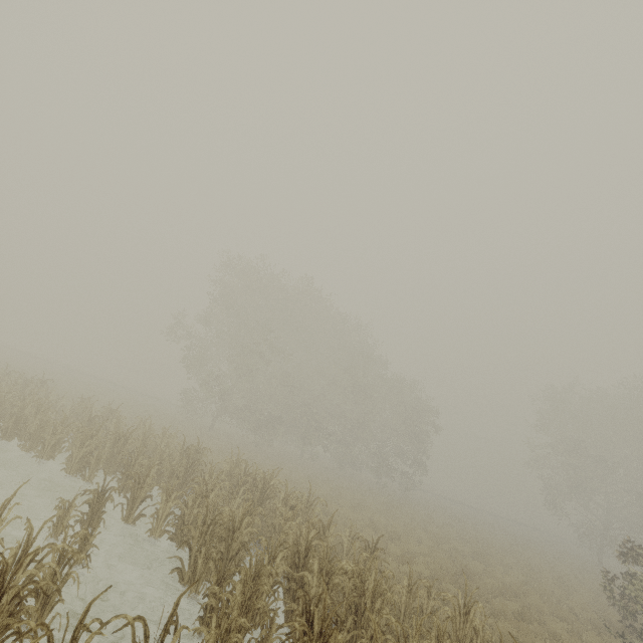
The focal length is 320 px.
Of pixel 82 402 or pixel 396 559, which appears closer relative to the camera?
pixel 396 559

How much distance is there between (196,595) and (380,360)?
30.6m

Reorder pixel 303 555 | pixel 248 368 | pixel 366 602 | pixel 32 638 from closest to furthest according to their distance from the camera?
pixel 32 638
pixel 366 602
pixel 303 555
pixel 248 368

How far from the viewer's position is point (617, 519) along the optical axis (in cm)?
2988

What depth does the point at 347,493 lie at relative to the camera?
72.1ft

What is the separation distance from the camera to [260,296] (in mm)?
29234

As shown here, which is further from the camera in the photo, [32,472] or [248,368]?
[248,368]

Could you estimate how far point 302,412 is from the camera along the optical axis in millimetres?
31688

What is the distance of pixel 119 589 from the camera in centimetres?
661

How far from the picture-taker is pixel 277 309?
1200 inches

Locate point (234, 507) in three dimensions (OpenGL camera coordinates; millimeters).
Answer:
(-2659, -5702, -9836)

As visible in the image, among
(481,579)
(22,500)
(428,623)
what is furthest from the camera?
(481,579)

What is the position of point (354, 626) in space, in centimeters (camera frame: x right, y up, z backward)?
(61, -573, -604)

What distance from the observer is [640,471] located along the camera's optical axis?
30.3m

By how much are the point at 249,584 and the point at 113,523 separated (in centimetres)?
568

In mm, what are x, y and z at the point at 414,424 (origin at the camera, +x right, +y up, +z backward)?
(9074, -10055, -31391)

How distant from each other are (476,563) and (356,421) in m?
15.3

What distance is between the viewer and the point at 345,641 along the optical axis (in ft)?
17.7

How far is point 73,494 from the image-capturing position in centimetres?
998

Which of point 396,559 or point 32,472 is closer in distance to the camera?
point 32,472

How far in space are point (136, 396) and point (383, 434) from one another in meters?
29.6

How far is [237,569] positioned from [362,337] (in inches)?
1093
